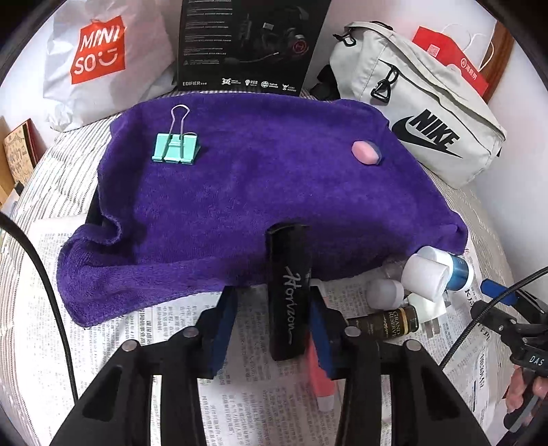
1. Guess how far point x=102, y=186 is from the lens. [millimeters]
110 millimeters or so.
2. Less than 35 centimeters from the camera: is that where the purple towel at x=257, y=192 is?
yes
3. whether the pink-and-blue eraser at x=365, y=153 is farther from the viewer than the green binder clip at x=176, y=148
yes
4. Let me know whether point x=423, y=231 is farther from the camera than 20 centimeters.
no
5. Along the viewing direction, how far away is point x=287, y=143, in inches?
Depth: 8.3 inches.
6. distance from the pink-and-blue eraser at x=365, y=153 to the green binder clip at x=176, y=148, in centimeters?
Roughly 20.2 centimeters.
